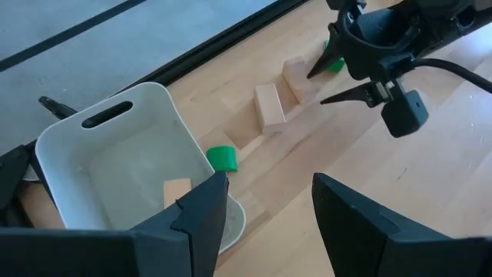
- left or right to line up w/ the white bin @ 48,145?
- Left.
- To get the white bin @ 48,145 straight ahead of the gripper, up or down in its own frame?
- Down.
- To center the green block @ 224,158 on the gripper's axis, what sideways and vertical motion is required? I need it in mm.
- Left 42 mm and down 73 mm.
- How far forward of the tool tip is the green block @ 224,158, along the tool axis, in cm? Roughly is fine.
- 19 cm.
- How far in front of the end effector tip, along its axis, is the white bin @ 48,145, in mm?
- 135 mm.
